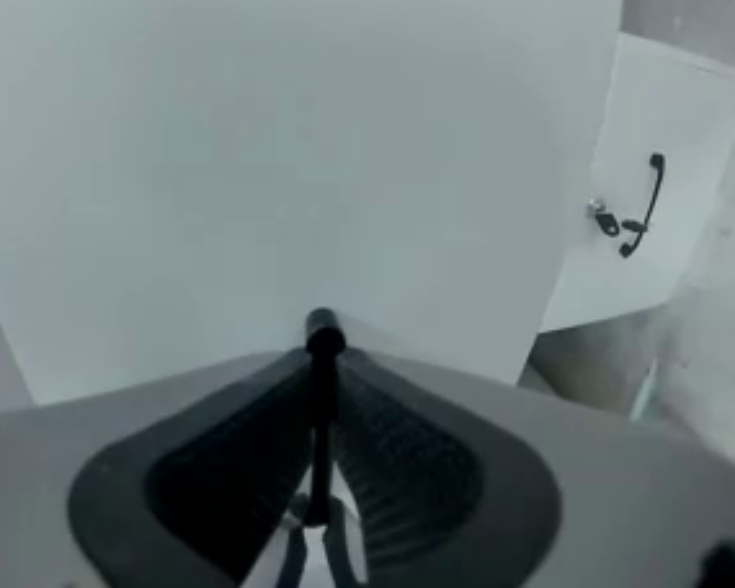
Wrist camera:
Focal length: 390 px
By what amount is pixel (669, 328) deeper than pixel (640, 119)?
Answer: 21.5 cm farther.
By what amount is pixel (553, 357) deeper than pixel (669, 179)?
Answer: 43.1 cm farther.
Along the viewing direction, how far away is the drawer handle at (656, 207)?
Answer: Close to 38.4 cm.
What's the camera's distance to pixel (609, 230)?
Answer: Maybe 34.1 cm.
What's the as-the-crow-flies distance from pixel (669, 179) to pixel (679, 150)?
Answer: ~3.3 cm
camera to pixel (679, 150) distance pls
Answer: About 34.6 cm.
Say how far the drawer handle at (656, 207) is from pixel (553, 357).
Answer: About 46.7 cm.
